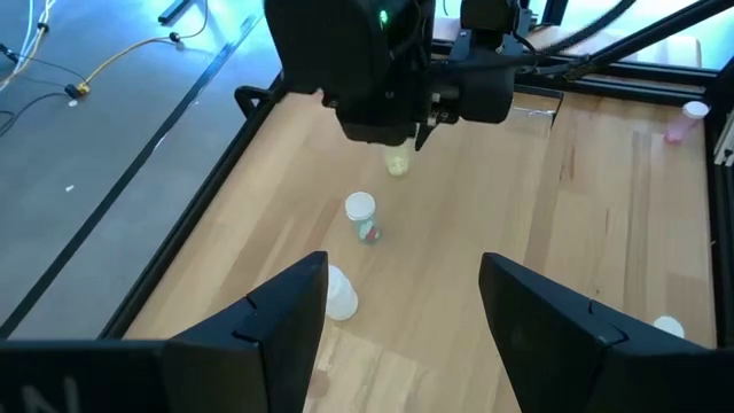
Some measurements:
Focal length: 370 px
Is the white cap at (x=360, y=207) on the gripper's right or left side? Left for the white cap at (x=360, y=207).
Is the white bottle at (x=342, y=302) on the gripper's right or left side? Left for the white bottle at (x=342, y=302).
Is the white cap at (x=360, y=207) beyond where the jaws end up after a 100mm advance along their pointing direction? Yes
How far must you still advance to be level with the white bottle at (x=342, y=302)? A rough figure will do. Looks like 17cm.
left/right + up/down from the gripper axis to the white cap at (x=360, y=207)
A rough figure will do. You'd move 2cm left and 6cm down.
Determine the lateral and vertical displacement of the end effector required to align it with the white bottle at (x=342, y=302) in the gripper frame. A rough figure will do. Go 3cm left and 12cm down.
